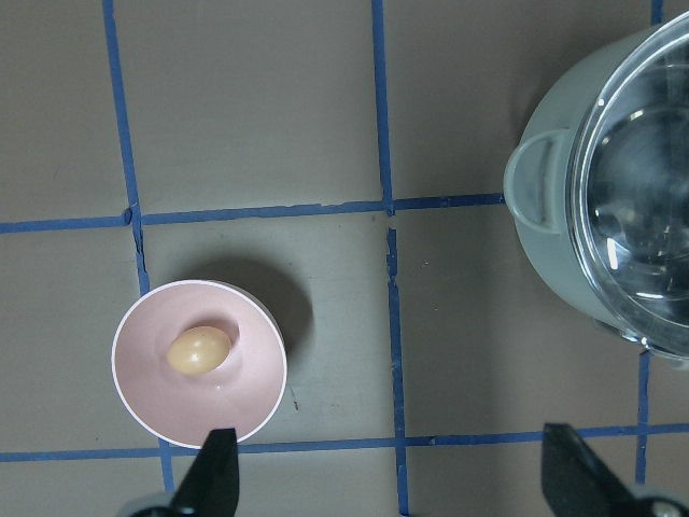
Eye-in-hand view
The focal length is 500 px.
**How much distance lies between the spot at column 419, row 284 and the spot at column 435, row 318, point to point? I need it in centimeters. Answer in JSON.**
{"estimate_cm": 3.7}

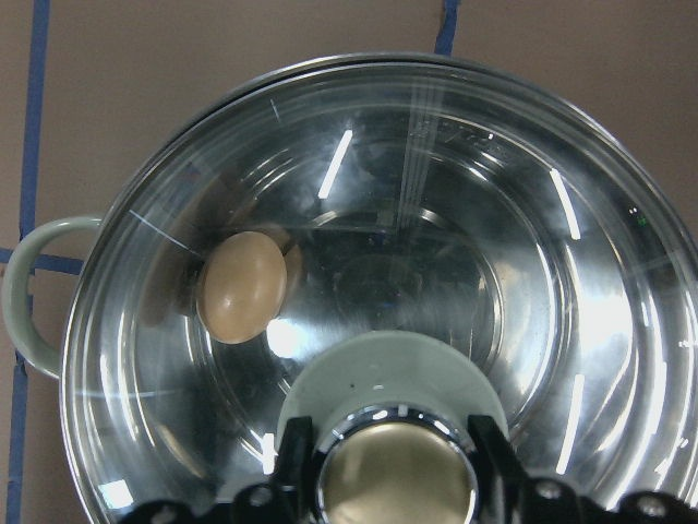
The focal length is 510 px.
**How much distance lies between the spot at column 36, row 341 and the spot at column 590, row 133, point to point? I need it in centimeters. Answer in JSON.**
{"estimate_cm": 23.0}

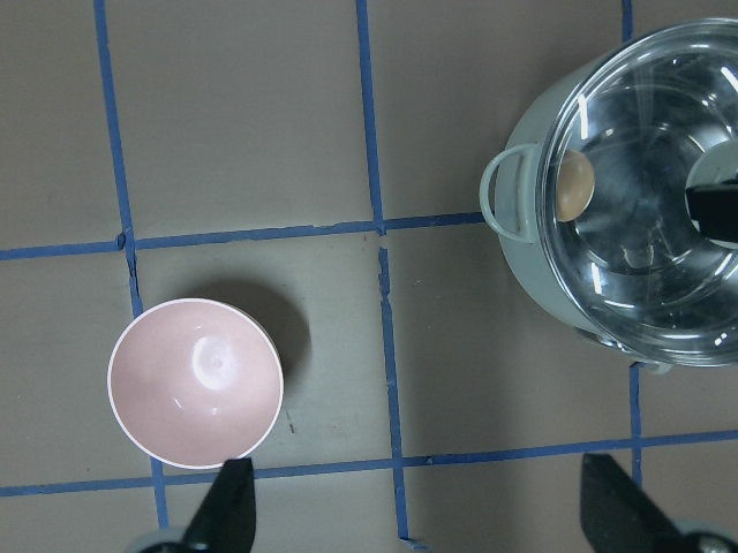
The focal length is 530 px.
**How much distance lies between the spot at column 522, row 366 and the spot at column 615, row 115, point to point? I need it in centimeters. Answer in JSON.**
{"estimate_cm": 24.5}

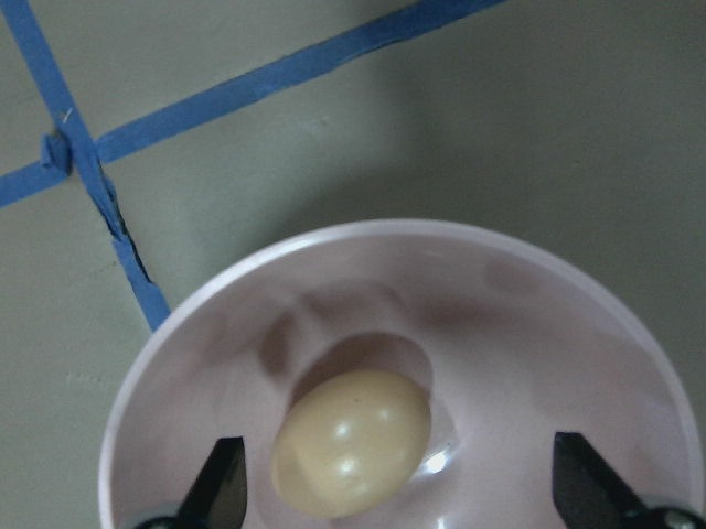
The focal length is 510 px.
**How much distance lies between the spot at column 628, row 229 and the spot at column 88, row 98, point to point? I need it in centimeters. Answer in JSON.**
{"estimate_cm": 19.5}

